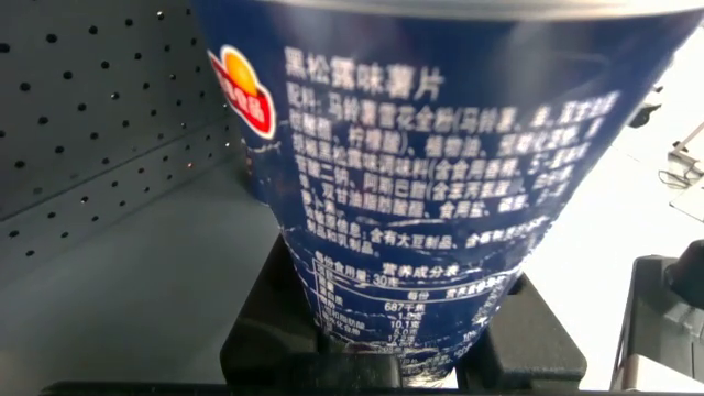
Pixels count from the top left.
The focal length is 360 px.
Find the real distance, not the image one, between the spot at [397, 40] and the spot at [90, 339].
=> 29.8cm
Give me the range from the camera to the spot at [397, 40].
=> 3.1cm
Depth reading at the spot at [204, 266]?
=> 30.0cm
